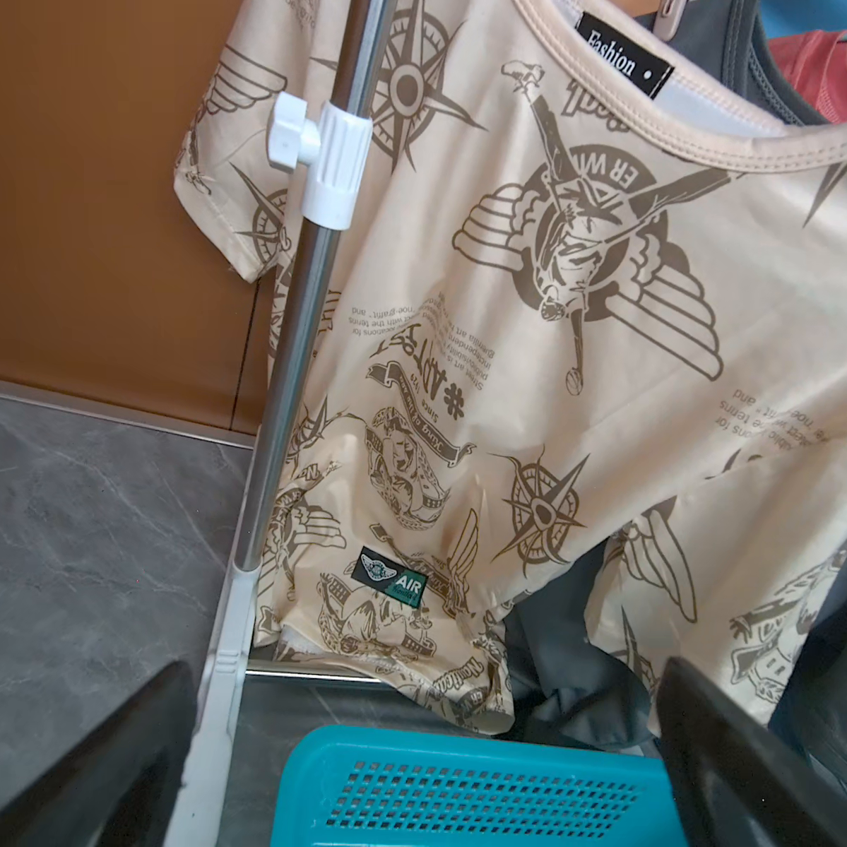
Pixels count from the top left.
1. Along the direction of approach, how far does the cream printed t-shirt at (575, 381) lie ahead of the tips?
20.2 centimetres.
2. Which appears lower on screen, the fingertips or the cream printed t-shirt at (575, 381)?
The fingertips.
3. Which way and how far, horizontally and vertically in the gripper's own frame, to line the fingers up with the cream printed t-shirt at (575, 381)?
Right by 8.7 centimetres, down by 2.4 centimetres.
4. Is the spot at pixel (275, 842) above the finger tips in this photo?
No.
